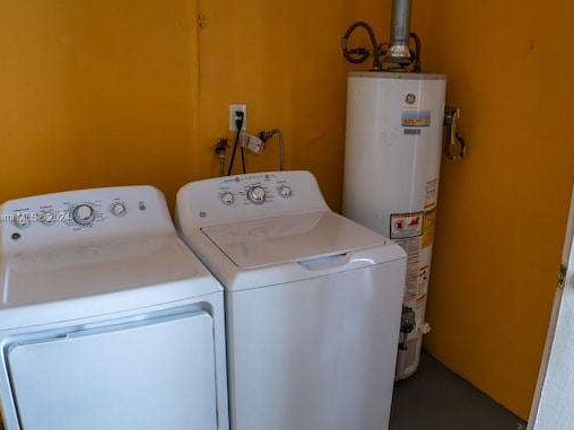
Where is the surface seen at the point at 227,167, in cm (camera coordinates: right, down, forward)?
(-23, -19, 209)

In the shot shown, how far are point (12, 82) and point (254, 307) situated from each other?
3.56 feet

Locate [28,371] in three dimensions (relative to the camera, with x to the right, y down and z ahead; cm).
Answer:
(-60, 37, 123)

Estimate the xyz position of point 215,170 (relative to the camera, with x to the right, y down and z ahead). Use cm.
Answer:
(-28, -17, 207)

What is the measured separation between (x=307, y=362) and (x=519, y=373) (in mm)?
936

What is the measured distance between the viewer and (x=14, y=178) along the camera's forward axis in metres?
1.78

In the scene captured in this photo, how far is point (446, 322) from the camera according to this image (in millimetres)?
2338

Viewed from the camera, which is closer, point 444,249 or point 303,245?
point 303,245

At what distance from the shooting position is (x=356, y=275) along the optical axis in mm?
1548

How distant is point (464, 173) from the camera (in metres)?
2.13

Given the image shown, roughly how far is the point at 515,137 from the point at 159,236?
128 cm

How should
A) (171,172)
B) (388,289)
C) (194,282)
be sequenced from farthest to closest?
(171,172) → (388,289) → (194,282)

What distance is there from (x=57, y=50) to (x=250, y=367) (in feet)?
3.93

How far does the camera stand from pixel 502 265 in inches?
79.3

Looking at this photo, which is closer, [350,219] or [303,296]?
[303,296]

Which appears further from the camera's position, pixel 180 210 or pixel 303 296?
pixel 180 210

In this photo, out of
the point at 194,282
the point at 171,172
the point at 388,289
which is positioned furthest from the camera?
the point at 171,172

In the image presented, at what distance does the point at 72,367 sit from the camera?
126 cm

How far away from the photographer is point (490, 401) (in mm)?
2128

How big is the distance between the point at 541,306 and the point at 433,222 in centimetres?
49

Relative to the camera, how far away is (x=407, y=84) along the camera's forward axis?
183 centimetres

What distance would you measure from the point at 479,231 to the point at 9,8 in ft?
6.02

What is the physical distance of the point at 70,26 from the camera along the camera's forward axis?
1.74 meters
